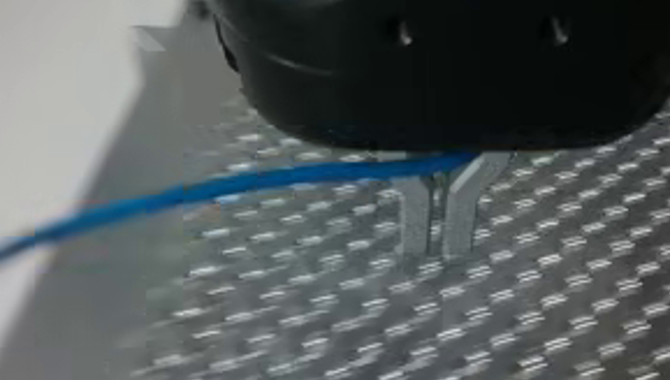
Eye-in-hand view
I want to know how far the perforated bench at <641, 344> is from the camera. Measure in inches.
10.2
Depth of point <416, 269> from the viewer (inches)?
11.2
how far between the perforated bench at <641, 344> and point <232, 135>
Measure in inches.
8.0
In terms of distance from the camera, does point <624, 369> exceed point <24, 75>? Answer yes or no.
no
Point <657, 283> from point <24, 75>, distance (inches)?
13.8
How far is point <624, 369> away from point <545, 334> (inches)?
1.2
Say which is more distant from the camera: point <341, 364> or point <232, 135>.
point <232, 135>
